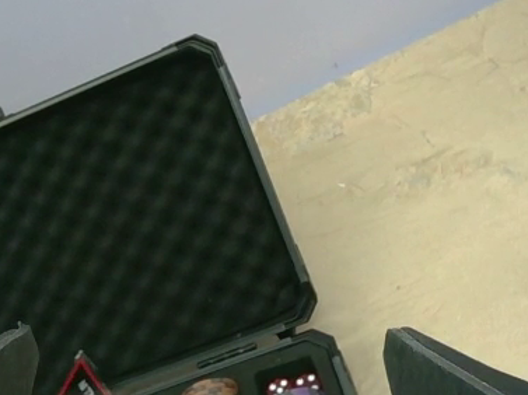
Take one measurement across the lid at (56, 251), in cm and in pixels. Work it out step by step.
True size: about 20.6 cm
Edge pixels: (4, 119), (110, 384)
Size in pixels = sqrt((110 - 4)^2 + (384 - 119)^2) = 285 px
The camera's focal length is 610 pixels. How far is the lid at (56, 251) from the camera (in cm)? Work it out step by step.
Distance from the camera = focal length * true size / size in pixels = 610 * 20.6 / 285 = 44.1 cm
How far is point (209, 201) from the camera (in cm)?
43.6
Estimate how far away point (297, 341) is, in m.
0.407
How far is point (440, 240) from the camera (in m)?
0.481
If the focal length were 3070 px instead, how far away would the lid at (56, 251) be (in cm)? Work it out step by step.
Distance from the camera = focal length * true size / size in pixels = 3070 * 20.6 / 285 = 221.9 cm
